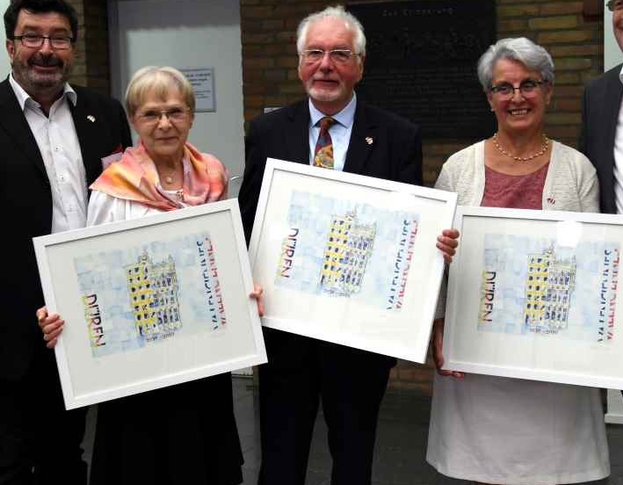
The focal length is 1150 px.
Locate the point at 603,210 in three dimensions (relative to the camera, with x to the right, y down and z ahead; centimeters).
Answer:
(104, -11, 407)

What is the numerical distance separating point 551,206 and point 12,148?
6.21 ft

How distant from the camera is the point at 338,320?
388 centimetres

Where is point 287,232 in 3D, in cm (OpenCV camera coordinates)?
(-8, -3, 397)

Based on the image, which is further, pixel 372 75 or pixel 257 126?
pixel 372 75

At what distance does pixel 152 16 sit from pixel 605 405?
4.33 metres

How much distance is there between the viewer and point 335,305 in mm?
3895

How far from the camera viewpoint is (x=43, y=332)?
386 centimetres

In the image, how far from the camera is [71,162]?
416 cm

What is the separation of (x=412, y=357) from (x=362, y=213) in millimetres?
521

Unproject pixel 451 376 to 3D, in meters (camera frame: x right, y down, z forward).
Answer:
(0.50, 0.48, 4.09)

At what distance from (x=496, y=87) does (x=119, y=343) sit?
155 cm

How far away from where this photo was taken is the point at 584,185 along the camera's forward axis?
3.99 metres

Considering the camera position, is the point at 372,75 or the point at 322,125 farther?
the point at 372,75

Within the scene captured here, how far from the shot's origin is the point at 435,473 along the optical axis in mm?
6020

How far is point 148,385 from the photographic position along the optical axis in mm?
3799

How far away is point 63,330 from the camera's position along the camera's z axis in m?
3.78

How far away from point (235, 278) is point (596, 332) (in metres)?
1.24

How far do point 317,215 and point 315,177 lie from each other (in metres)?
0.13

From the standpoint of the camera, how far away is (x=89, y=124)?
425 cm

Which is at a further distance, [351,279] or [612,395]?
[612,395]
